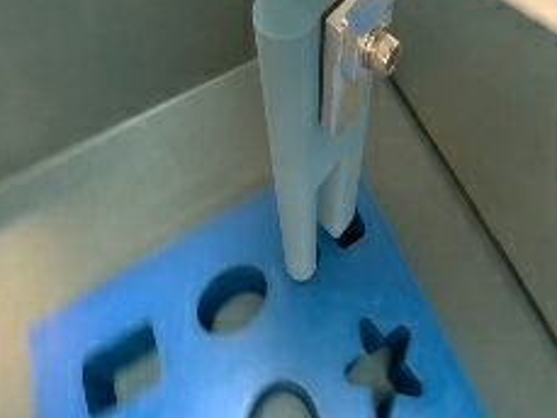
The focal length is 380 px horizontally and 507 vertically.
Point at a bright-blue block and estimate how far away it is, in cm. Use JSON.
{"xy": [198, 409], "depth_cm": 22.0}
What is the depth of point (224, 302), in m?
0.280
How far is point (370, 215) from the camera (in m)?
0.271
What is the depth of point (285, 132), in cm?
14.6
